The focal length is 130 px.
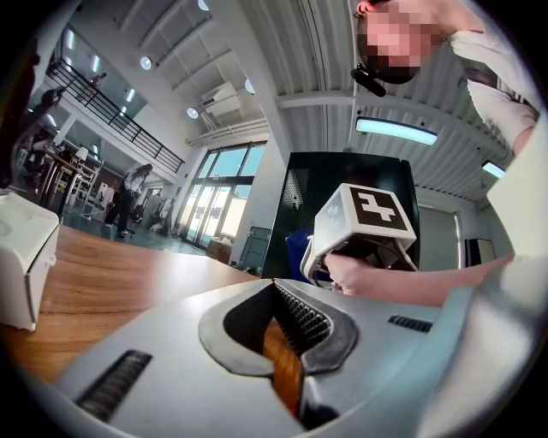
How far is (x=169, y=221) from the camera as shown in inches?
176.29

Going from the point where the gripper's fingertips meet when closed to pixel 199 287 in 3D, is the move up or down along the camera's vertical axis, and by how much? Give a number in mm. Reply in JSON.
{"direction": "down", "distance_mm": 197}

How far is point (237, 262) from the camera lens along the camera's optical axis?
9.930 ft

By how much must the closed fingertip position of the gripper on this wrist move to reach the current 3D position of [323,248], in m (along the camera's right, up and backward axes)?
(0.048, 0.018, -0.025)

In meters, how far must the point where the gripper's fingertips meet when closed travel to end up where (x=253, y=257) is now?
3.031

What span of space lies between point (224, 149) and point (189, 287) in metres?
6.330

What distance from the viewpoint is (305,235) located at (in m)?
0.278

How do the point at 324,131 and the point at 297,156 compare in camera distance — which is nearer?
the point at 297,156

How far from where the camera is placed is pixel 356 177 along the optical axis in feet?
1.011

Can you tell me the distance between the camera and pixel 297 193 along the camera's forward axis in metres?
0.351

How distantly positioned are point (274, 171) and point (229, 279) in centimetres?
340.8

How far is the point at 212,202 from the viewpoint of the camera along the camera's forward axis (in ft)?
14.580

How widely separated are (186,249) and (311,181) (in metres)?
4.816

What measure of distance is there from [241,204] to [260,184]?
0.936 metres

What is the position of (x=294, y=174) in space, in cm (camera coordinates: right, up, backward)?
(6.4, 12.8, -37.5)

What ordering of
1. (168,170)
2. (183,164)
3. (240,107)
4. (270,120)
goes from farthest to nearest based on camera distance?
(183,164)
(168,170)
(240,107)
(270,120)

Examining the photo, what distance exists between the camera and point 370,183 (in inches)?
11.43

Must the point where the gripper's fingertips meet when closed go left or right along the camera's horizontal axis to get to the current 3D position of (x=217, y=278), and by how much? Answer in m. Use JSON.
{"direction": "left", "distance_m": 0.264}

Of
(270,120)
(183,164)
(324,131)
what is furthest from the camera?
(183,164)

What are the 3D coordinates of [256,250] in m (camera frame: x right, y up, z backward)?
(-0.387, -0.803, -3.009)

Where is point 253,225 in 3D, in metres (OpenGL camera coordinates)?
(-0.476, -0.225, -3.243)

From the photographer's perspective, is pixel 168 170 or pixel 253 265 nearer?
pixel 253 265

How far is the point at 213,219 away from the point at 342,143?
4.163 metres

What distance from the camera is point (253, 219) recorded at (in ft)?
10.827

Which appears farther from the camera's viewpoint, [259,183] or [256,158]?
[256,158]

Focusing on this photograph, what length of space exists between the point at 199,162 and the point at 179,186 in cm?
145.4

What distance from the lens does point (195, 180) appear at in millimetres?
5276
